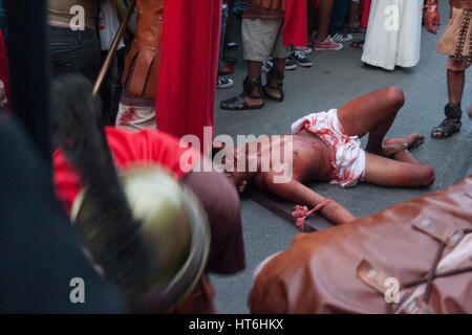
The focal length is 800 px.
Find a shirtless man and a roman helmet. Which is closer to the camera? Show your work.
Shirtless man: at (340, 155), depth: about 408.8 cm
Roman helmet: at (147, 237), depth: about 156.7 cm
Depths: 156.7 < 408.8
Answer: roman helmet
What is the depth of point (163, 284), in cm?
163.2
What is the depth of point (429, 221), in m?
2.587
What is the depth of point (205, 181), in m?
2.050
